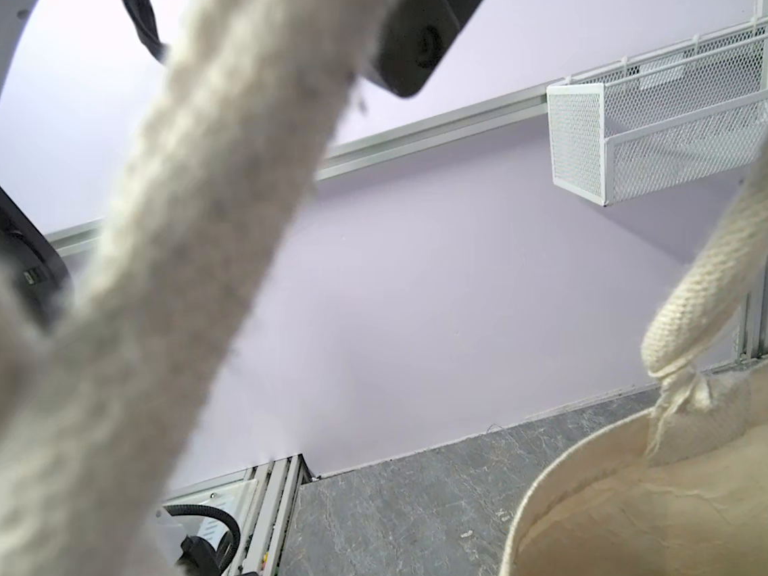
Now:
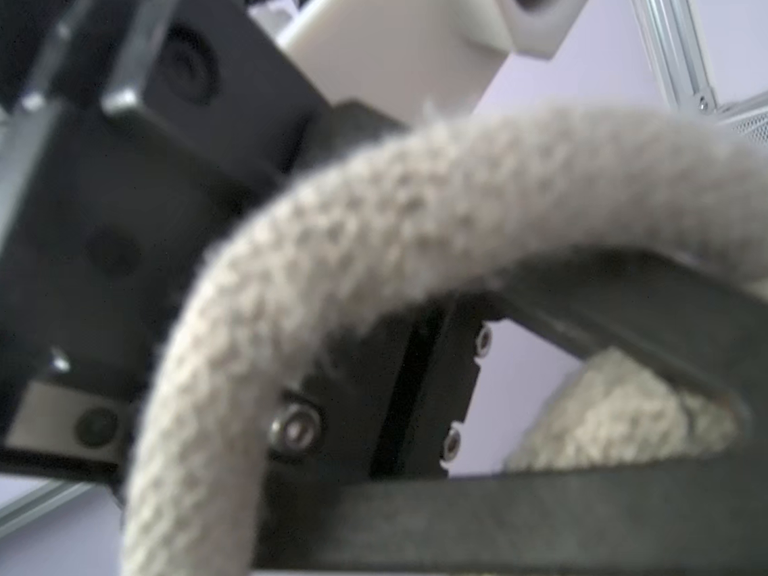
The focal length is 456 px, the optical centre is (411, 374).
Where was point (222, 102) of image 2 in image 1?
out of view
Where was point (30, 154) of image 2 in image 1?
out of view
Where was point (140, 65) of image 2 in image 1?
out of view
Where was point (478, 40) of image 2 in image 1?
out of view
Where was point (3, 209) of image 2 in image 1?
out of view
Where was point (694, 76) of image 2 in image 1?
out of view
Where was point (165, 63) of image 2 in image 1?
out of view
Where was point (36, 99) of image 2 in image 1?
out of view
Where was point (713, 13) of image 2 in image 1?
out of view
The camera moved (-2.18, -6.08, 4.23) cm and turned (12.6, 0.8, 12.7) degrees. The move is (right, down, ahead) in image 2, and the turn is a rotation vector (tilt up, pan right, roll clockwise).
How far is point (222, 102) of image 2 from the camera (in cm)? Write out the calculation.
Same point in image 1: out of view, so can't triangulate
Estimated depth ≈ 6.0 cm
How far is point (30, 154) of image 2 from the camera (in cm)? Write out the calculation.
Same point in image 1: out of view, so can't triangulate
Estimated depth ≈ 5.3 cm
